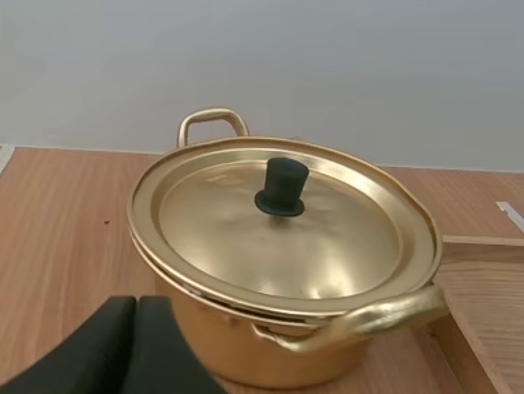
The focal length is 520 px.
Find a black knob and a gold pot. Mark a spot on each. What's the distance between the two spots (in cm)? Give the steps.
Black knob: at (287, 174), depth ≈ 27.2 cm
Gold pot: at (287, 250), depth ≈ 25.7 cm
Gap in the image plane ≈ 3.8 cm
Depth gap = 27.2 − 25.7 = 1.5 cm
Straight-line distance = √(gap in the image plane² + depth gap²) = √(3.8² + 1.5²) = 4.1 cm
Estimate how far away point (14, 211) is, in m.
0.40
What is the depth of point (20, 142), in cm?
49.2
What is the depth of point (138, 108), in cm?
47.6
